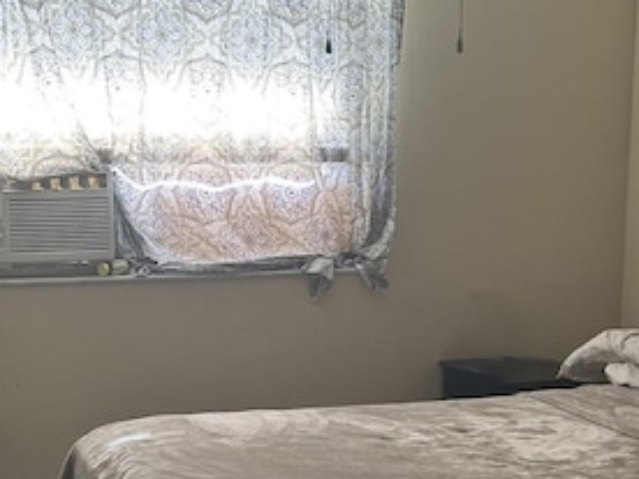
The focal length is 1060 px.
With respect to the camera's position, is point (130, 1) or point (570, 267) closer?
point (130, 1)

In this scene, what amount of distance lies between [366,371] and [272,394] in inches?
15.4

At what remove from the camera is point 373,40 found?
12.9ft

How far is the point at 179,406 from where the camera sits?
12.4 feet

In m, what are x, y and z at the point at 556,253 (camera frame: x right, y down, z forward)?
(0.93, 0.06, 4.34)

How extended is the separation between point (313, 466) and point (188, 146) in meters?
1.44

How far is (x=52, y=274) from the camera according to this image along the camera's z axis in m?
3.61

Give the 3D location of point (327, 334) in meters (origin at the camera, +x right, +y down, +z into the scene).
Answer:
(0.03, 0.36, 4.00)

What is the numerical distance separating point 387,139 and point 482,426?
125cm

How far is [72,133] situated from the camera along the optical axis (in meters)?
3.55

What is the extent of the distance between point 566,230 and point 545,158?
300 millimetres

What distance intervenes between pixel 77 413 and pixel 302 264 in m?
0.99

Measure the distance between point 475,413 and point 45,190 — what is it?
160cm

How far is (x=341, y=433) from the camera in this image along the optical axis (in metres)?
3.02

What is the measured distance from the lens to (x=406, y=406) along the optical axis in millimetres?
3390

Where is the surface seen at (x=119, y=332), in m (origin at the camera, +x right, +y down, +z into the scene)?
(-0.71, 0.33, 3.69)

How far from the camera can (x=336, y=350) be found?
4.02 meters

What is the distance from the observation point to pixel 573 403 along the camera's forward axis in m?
3.46

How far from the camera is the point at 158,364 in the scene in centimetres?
375
